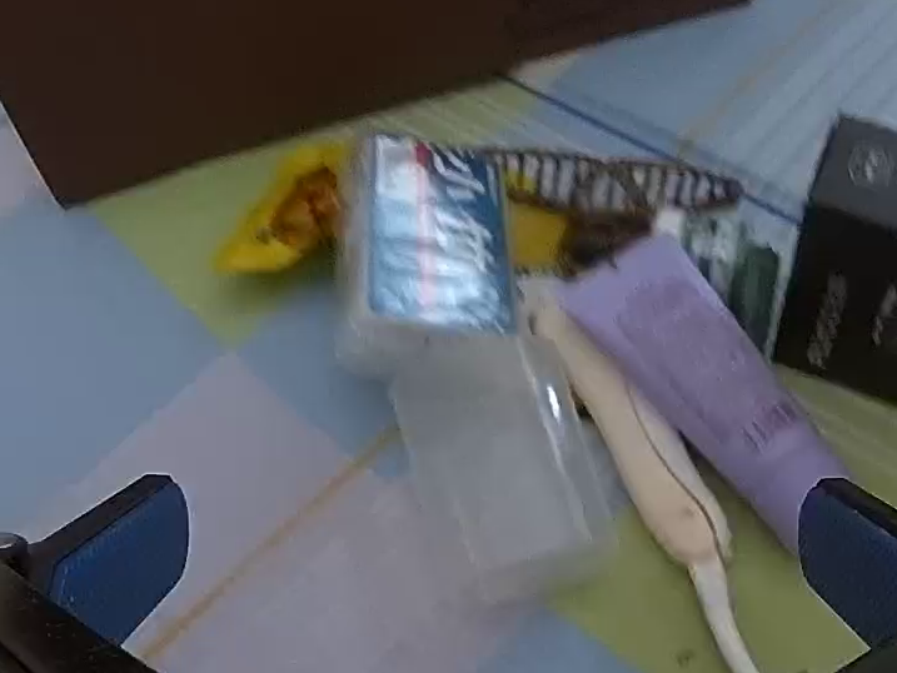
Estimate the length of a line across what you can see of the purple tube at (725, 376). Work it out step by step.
Real span ≈ 3.3 cm
Edges: (673, 424), (755, 350)
Span in pixels = √((755 − 673)² + (424 − 350)²) = 110 px
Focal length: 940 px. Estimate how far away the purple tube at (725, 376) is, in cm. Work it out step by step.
Depth = focal length × real span ÷ span in pixels = 940 × 3.3 ÷ 110 = 28.2 cm
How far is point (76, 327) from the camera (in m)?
0.342
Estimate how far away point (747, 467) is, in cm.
25.7
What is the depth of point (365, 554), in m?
0.274
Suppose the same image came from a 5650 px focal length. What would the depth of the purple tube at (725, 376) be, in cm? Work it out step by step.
Depth = focal length × real span ÷ span in pixels = 5650 × 3.3 ÷ 110 = 169.5 cm
